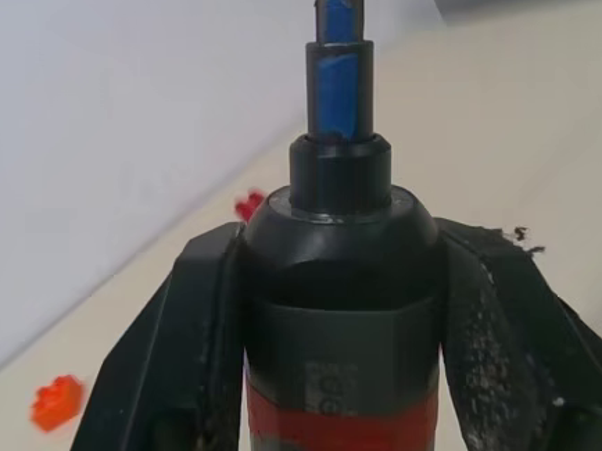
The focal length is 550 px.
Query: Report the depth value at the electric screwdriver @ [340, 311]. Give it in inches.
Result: 3.2 inches, roughly.
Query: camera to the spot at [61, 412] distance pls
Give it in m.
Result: The camera is 0.427 metres from the spot at [61, 412].
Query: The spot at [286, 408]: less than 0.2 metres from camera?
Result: Yes.
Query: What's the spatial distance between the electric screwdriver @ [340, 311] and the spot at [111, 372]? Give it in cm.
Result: Just about 3.2 centimetres.
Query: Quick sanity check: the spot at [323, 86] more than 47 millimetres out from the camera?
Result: Yes.
